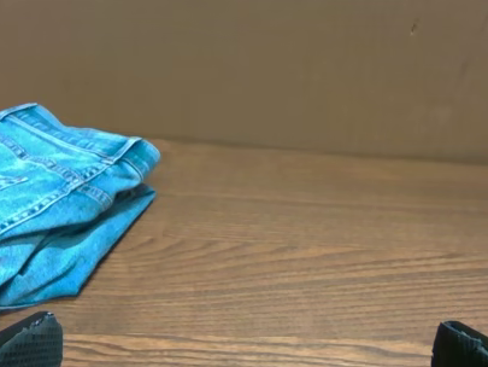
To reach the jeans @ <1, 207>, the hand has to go left.
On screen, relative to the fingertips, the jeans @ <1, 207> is higher.
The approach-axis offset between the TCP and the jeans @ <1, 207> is 0.20 m.
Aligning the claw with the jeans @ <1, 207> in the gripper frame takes 0.20 m left and 0.07 m down.
